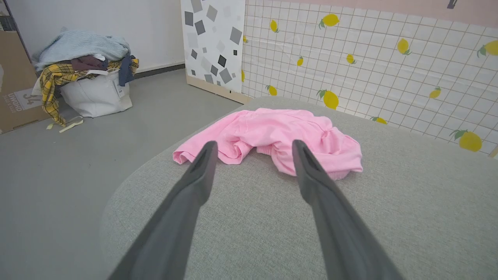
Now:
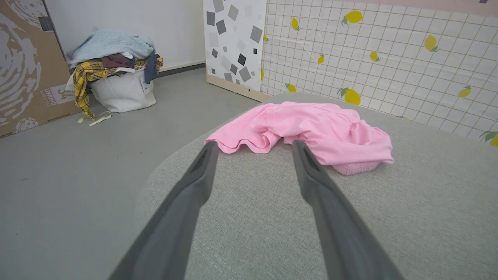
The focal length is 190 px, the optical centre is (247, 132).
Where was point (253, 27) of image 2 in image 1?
[233, 28]
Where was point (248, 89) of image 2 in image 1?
[229, 91]
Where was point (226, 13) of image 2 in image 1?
[204, 14]
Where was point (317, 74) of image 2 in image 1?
[296, 76]
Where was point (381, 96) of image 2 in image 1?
[358, 98]
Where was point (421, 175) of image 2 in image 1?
[390, 181]
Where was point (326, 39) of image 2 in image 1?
[305, 42]
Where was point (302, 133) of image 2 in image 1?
[273, 144]
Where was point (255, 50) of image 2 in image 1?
[235, 52]
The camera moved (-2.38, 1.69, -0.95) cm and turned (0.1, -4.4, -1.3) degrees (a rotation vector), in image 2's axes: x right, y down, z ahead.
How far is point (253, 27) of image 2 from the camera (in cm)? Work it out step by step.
Same point in image 1: (233, 28)
Lens distortion: small
Corrected for the turn = (233, 28) rotated by (-0.1, 4.4, 1.3) degrees = (250, 29)
Disparity in x = 250 − 253 = -3 px, too small to triangulate
Depth by eye ≈ 111.3 cm
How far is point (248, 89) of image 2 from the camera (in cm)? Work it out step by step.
Same point in image 1: (229, 91)
Lens distortion: small
Corrected for the turn = (229, 91) rotated by (-0.1, 4.4, 1.3) degrees = (245, 91)
Disparity in x = 245 − 248 = -3 px, too small to triangulate
Depth by eye ≈ 134.0 cm
